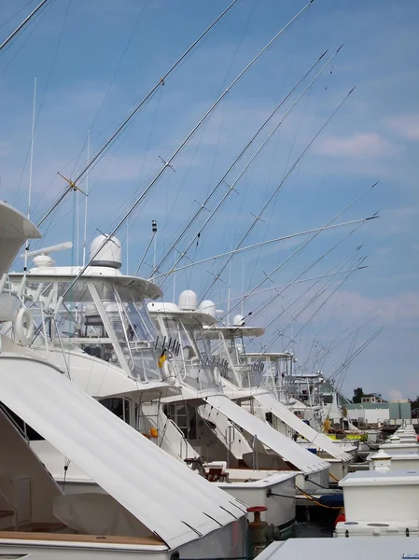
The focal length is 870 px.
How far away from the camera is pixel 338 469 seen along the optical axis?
3175 cm

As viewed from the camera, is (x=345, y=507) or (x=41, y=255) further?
(x=41, y=255)

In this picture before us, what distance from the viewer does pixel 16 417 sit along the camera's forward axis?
16.1 meters

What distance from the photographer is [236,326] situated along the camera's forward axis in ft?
116

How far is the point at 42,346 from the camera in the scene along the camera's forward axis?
1859cm

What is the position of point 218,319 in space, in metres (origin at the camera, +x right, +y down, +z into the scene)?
(0.34, 1.45, 31.70)

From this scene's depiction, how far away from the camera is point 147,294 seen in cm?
2219

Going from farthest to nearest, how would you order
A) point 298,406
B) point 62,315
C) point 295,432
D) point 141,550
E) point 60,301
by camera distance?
point 298,406 > point 295,432 > point 62,315 > point 60,301 > point 141,550

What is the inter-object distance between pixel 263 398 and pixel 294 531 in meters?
9.94

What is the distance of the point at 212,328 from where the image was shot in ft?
108

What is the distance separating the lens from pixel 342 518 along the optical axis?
58.1 ft

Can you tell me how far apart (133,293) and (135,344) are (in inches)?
63.6

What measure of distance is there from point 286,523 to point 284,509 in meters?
0.46

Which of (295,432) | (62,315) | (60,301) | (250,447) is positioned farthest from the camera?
(295,432)

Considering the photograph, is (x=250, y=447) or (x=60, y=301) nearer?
(x=60, y=301)

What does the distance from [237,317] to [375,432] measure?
25272mm

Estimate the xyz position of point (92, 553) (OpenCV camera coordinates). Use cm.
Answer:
(-131, 307, 976)

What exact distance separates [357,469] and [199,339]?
9.19 m

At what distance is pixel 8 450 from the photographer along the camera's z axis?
45.7ft

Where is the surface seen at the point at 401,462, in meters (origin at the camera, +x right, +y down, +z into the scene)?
(4.63, 4.39, 20.91)

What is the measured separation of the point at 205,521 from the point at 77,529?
211cm

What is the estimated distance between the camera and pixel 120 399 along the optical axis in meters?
20.7
